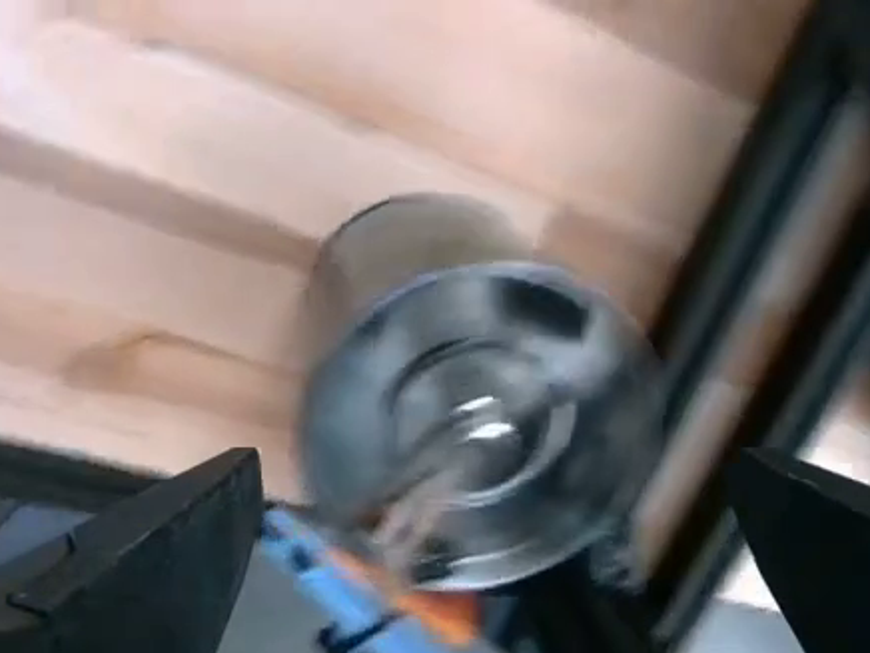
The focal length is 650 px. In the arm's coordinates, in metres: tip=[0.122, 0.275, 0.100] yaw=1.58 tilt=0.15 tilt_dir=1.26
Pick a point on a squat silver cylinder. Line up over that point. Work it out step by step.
Squat silver cylinder: at (483, 358)
Going straight down, the gripper lands at: (481, 395)
Offset right in the picture: about 0.001 m
Offset up in the picture: about 0.008 m
Picture right, in the arm's axes = (cos(yaw), sin(yaw)) = (cos(1.58), sin(1.58)) = (-0.009, 1.000)
Picture up, in the arm's axes = (-sin(yaw), cos(yaw)) = (-1.000, -0.009)
Move = offset right * picture right + offset up * picture up = 0.001 * (-0.009, 1.000) + 0.008 * (-1.000, -0.009) = (-0.008, 0.001) m
Goal = tip + move = (0.122, 0.275) + (-0.008, 0.001) = (0.114, 0.276) m
Length of the move = sqrt((-0.008)^2 + 0.001^2) = 0.008 m
Lined up already (within 0.02 m)? 0.008 < 0.02, so yes
